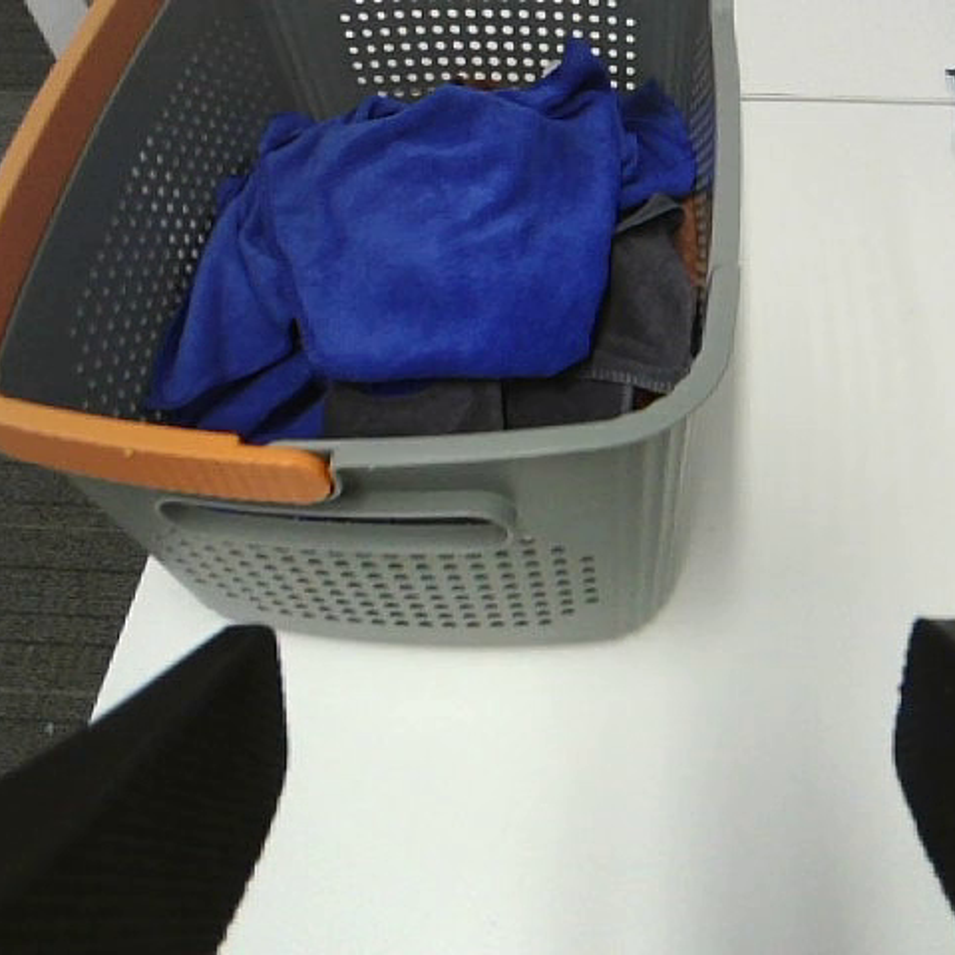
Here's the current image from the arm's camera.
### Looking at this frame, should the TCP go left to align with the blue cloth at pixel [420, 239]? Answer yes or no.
Yes

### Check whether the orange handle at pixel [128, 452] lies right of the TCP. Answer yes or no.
No

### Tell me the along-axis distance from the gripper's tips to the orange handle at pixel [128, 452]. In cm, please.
Approximately 17.6 cm

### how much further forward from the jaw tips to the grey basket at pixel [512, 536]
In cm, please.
Approximately 19.4 cm

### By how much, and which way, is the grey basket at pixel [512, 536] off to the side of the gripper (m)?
0.024 m left

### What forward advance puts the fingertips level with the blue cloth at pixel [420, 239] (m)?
Approximately 0.365 m

